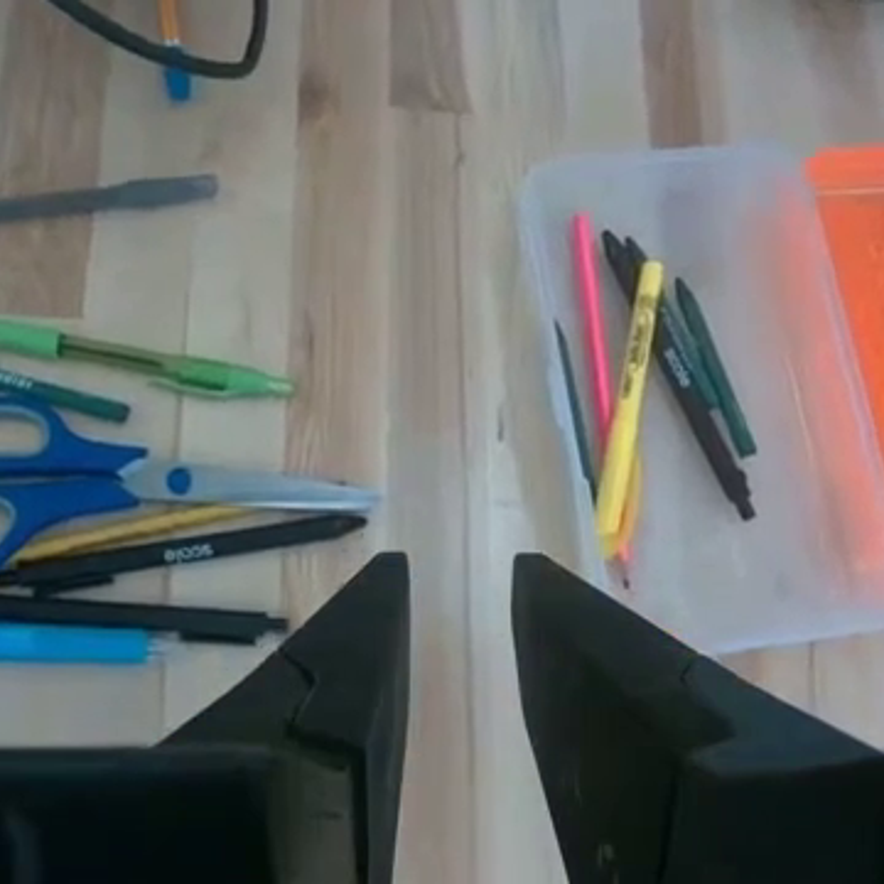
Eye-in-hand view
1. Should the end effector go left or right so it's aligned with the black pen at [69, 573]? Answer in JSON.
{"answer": "left"}
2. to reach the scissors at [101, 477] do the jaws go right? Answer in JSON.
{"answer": false}
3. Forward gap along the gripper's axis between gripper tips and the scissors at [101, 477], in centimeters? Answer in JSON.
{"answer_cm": 19.6}
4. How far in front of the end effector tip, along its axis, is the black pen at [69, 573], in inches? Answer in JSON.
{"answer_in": 6.9}
